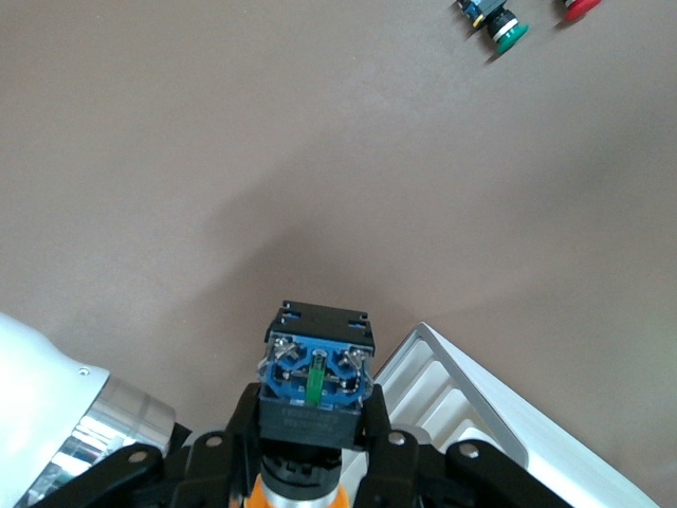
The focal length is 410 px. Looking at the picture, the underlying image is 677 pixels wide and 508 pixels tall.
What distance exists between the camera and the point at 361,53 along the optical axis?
0.458m

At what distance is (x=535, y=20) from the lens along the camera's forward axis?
1.494 ft

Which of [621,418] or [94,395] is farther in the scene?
[621,418]

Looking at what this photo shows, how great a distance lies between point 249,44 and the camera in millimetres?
455

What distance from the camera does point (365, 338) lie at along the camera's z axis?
0.468 ft

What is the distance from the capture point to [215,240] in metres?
0.485

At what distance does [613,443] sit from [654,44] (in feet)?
1.613

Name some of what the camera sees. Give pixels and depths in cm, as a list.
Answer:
- yellow button (316, 364): 13.5 cm

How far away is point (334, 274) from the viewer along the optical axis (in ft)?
1.619

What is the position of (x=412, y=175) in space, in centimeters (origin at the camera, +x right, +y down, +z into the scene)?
(8.3, -9.4, 47.8)

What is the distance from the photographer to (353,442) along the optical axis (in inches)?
5.31

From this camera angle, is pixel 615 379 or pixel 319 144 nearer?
pixel 319 144

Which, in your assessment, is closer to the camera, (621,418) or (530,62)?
(530,62)

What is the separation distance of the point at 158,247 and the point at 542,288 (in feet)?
1.533

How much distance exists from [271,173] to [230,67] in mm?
125

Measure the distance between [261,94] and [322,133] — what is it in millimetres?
81

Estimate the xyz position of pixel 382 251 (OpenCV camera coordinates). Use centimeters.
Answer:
(4.9, -0.5, 49.1)

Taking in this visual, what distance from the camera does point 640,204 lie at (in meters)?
0.488
